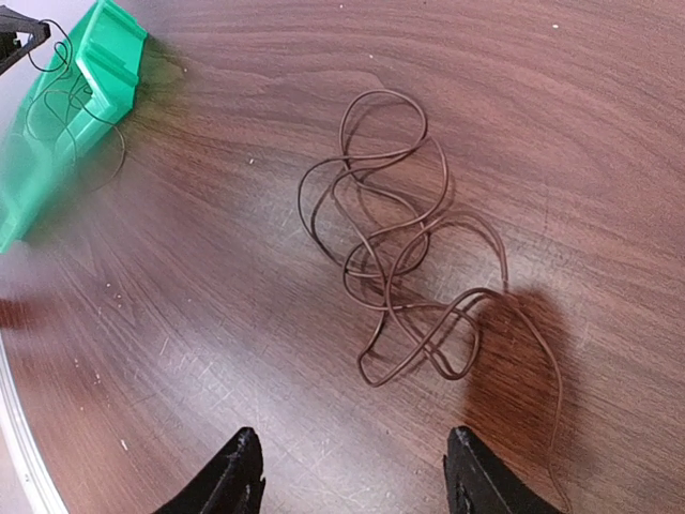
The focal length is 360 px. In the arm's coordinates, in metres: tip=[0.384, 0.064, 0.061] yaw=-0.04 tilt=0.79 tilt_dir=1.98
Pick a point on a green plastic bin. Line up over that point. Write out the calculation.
Green plastic bin: at (108, 40)
Where the gripper would land: (403, 419)
Gap right in the image ≈ -0.259 m
Gap up in the image ≈ 0.315 m
Image right, in the arm's axes = (cos(yaw), sin(yaw)) = (cos(-0.04), sin(-0.04)) = (0.999, -0.040)
Image up, in the arm's axes = (-sin(yaw), cos(yaw)) = (0.040, 0.999)
Move = gap right × image right + gap up × image up = -0.259 × (0.999, -0.040) + 0.315 × (0.040, 0.999) = (-0.246, 0.325) m
Target = tip + move = (0.384, 0.064) + (-0.246, 0.325) = (0.138, 0.389) m
Distance to move = √((-0.246)² + 0.325²) = 0.408 m
Lined up before moving (within 0.02 m)? 0.408 ≥ 0.02, so no
